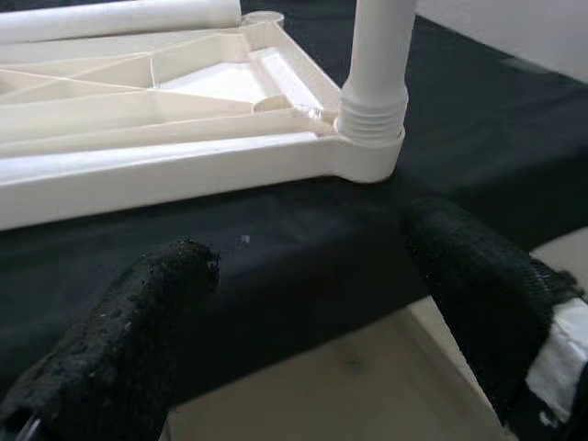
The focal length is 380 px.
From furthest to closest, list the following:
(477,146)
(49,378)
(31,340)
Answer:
(477,146)
(31,340)
(49,378)

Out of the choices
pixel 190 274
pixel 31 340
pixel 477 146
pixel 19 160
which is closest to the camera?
pixel 190 274

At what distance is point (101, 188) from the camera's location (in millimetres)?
236

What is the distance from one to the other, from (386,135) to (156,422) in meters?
0.231

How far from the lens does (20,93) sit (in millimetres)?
346

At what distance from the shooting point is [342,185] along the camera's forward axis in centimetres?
28.1

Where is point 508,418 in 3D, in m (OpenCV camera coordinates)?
(0.038, 0.035, 0.066)

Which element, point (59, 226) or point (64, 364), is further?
point (59, 226)

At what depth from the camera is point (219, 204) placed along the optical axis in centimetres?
26.3

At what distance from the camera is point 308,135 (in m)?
0.275

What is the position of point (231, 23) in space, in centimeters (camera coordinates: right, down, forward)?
(-7.4, -22.4, 42.4)

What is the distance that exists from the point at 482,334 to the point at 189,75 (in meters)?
0.394

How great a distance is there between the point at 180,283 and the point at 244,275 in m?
0.142

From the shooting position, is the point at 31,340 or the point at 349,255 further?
the point at 349,255

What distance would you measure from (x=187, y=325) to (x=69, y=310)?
14.5 cm

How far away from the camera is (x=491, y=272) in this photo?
2.64 inches

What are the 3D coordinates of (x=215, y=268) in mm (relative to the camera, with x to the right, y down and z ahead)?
(-22, 13, 102)

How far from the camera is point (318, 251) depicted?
242mm

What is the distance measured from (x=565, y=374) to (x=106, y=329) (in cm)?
7.1

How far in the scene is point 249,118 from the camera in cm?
29.0

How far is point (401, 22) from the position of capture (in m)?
0.206

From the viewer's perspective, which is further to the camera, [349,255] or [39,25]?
[39,25]

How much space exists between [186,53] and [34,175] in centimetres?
23.4
